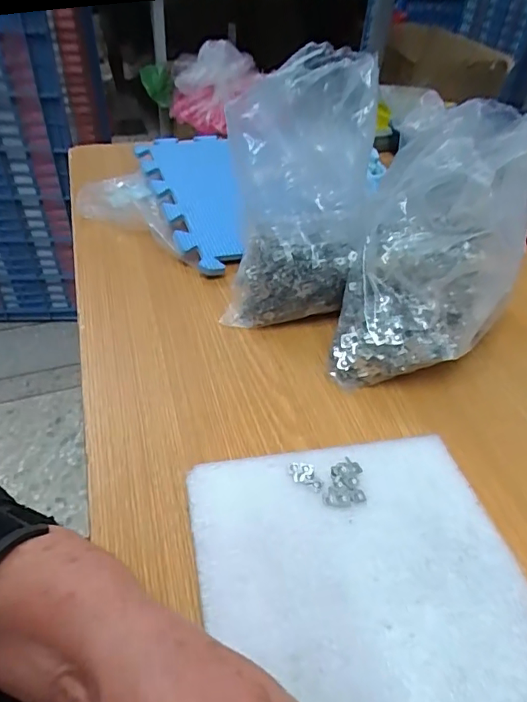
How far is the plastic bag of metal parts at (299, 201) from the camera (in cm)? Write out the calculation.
Endpoints: (303, 47), (296, 320)
Real span ~ 24.0 cm
Apparent span = sqrt((303 - 296)**2 + (320 - 47)**2) = 273 px
Focal length ~ 500 px
Depth = focal length * real span / apparent span = 500 * 24.0 / 273 = 44.0 cm
